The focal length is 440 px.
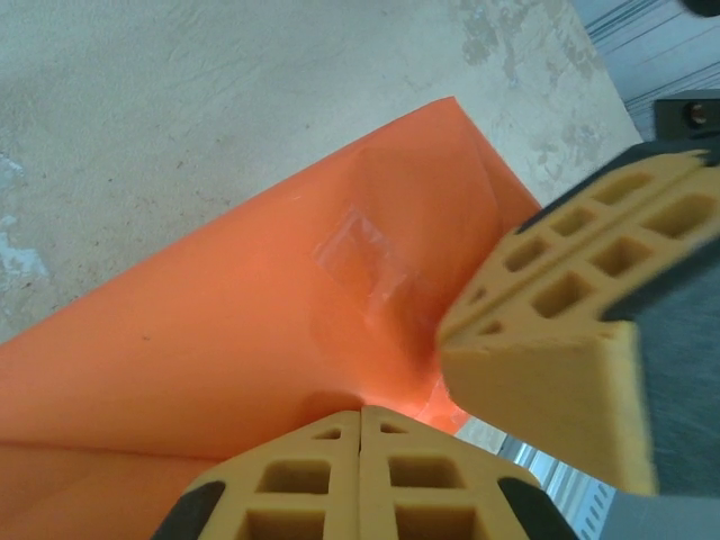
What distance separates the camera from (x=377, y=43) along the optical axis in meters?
0.327

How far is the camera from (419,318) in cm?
10.8

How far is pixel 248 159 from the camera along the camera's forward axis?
0.259 m

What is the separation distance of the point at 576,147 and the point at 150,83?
0.411 metres

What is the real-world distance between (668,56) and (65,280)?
682mm

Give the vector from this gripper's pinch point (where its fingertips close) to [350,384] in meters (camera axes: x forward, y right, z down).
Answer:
(0.003, -0.003, -0.010)

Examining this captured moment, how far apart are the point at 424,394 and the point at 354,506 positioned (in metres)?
0.052

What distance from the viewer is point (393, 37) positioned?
0.337 m

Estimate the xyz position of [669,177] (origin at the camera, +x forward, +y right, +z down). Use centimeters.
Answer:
(8.5, 6.1, -1.8)

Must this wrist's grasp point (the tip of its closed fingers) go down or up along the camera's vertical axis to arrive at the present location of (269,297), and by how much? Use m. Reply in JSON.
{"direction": "up", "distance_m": 0.029}

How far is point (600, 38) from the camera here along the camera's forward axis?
57.2cm

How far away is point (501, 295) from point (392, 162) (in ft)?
0.146

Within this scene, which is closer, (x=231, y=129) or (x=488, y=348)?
(x=488, y=348)

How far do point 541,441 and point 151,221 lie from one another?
0.683 ft

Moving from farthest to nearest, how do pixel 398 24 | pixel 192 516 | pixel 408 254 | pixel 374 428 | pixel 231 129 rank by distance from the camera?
pixel 398 24, pixel 231 129, pixel 408 254, pixel 374 428, pixel 192 516

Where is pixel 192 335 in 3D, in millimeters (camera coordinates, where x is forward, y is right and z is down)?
(85, -32, 13)

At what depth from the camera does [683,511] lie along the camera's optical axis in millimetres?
467

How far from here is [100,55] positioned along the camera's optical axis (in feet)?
0.731

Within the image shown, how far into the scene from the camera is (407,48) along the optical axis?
34.4 centimetres

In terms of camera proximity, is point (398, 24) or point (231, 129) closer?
point (231, 129)

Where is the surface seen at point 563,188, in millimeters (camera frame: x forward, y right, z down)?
(435, 205, -81)

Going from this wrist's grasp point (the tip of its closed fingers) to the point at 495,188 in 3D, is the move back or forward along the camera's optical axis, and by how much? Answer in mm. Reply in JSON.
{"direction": "forward", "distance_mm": 37}

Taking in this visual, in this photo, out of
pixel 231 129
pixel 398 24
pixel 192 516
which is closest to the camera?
pixel 192 516

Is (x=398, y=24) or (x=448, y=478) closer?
(x=448, y=478)

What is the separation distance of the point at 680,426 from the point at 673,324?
0.020 metres

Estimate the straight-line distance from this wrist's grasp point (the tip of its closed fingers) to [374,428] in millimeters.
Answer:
14

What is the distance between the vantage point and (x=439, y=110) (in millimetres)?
127
